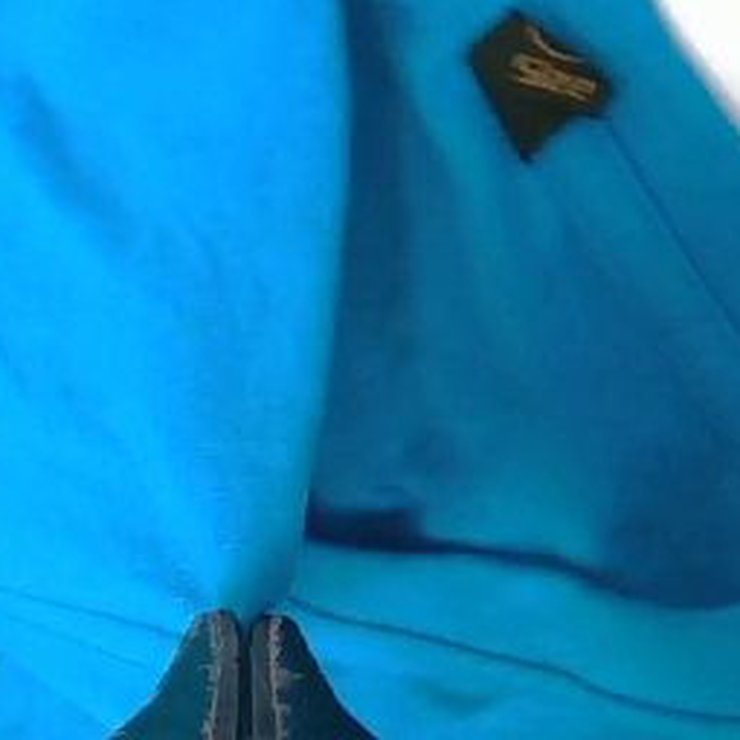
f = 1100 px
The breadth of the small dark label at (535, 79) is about 1.4 cm.
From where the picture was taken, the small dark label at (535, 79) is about 15.7 cm away.
